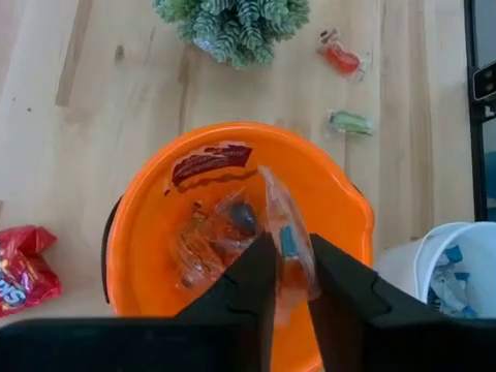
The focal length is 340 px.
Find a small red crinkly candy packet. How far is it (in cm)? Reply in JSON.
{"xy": [22, 282], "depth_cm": 26.4}
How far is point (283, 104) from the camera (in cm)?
38.1
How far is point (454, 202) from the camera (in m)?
0.420
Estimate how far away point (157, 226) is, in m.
0.250
